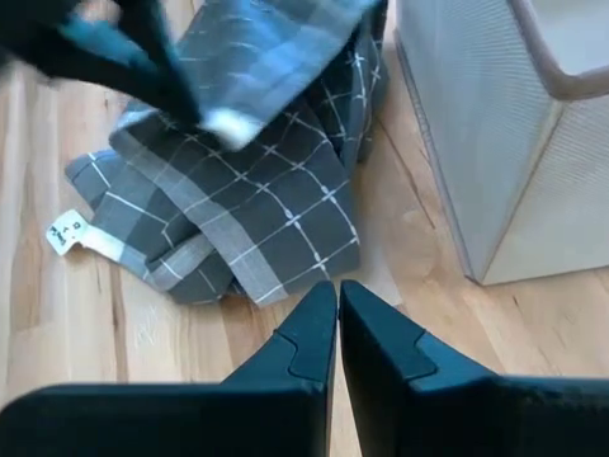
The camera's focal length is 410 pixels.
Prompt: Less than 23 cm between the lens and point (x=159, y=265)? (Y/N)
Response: N

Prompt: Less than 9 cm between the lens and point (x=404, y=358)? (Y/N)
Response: Y

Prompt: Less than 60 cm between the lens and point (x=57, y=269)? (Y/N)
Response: Y

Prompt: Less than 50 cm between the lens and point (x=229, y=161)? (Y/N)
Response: Y

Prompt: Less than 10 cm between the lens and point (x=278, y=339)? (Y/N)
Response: Y

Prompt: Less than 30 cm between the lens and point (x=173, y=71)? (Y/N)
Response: Y

